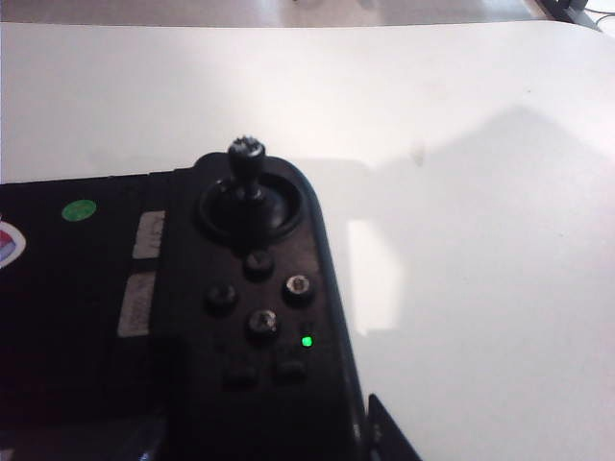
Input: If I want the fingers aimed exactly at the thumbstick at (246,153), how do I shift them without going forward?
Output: 0.8 cm left / 4.2 cm up
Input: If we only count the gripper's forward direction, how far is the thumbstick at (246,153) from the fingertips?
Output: 3.8 cm
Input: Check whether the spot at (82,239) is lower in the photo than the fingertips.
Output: no
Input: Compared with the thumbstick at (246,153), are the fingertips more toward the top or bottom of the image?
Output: bottom
